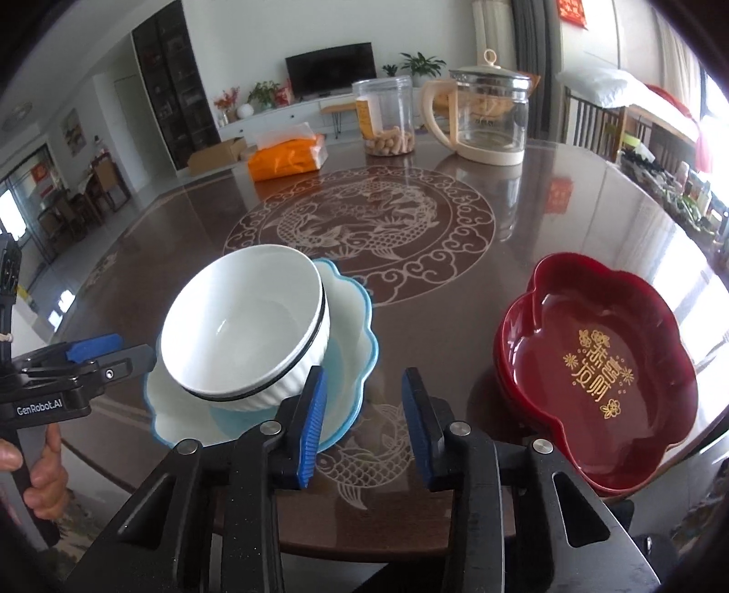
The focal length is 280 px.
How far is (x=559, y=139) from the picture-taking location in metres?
1.680

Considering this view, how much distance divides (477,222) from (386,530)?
0.327 m

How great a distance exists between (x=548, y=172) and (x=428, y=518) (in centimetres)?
56.7

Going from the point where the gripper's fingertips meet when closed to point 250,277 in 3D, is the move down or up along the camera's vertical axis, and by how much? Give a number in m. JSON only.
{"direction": "up", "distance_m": 0.055}

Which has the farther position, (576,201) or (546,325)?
(576,201)

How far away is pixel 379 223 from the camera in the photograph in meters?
0.337

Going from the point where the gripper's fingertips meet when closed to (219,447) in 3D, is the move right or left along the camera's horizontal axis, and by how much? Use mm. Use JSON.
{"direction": "left", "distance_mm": 46}

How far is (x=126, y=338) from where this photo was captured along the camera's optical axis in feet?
0.898

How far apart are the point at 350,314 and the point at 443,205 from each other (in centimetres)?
24.5

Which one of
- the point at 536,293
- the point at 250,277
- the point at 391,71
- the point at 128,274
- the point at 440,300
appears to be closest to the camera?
the point at 536,293

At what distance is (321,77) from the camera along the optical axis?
215.8 centimetres

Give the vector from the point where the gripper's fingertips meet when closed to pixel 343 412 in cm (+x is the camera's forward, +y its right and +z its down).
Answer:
(0.9, -1.0, 2.1)

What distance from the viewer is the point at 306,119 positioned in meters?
2.392

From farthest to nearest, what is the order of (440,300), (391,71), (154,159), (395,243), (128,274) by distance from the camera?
(154,159), (391,71), (128,274), (395,243), (440,300)

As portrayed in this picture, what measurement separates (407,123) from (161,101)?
3.572 meters

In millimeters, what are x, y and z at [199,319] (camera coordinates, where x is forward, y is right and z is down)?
(181, -117, 13)

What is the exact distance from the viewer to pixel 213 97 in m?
2.186

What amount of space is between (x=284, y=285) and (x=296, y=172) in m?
0.393

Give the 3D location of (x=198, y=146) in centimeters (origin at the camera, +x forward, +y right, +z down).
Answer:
(258.5, -194.2, -185.8)

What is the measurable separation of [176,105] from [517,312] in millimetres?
3780

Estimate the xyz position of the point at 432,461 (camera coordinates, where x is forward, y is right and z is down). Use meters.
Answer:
(0.069, 0.020, 0.046)

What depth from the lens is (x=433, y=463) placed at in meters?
0.069

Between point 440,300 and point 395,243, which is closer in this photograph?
point 440,300

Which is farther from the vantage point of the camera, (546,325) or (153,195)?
(153,195)

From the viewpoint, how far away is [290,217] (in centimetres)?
38.5

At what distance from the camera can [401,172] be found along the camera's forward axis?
43.8cm

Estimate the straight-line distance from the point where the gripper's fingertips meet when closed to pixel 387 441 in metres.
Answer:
0.071
